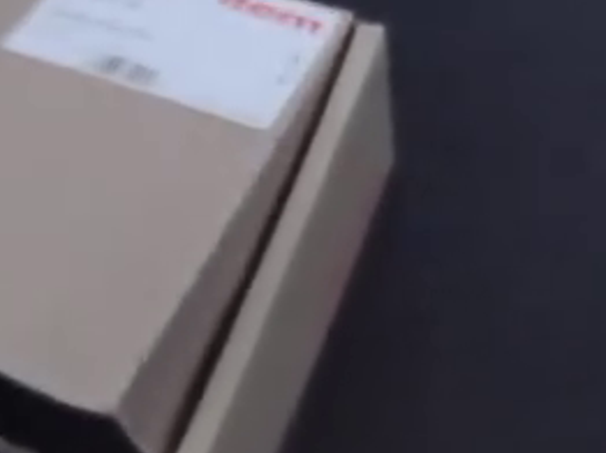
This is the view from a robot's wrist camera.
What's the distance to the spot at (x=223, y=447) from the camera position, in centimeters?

28.6 cm

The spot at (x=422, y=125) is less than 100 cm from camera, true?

yes

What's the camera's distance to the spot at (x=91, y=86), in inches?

11.6 in

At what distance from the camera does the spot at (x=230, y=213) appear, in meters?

0.275 m

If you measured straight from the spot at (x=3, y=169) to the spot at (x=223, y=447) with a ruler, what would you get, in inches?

3.2 in

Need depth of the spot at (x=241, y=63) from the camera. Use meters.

0.296 m

